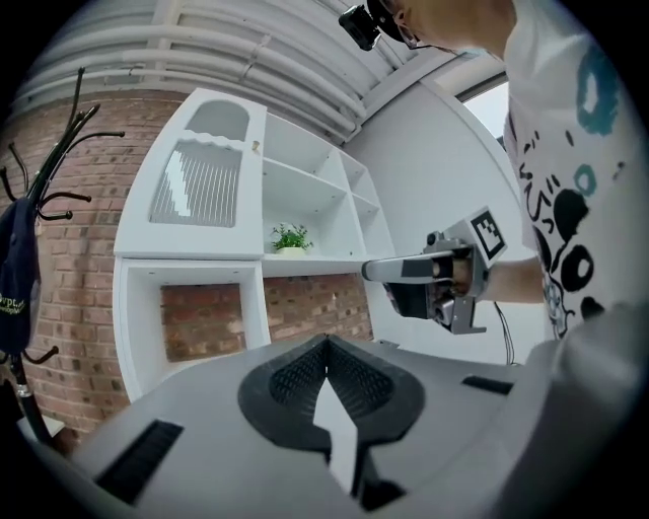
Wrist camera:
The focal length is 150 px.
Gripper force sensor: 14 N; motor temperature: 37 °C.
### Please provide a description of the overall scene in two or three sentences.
A white cabinet with open shelves, a panelled door and a small green plant stands in a room with a brick wall and white pipes overhead. On the right, a person in a patterned white shirt holds a device bearing a black-and-white square marker. A dark coat rack with a garment hanging from it stands on the left, and a black and grey gripper is visible in the foreground.

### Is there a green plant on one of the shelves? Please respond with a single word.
Yes

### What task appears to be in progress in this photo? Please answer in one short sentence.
A person appears to be operating a handheld gripper device near a white cabinet.

### The door located at column 198, row 182 or the knob located at column 256, row 148: which one is nearer the camera? Tell me briefly.
The closer one is the door.

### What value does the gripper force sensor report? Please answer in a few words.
14 N

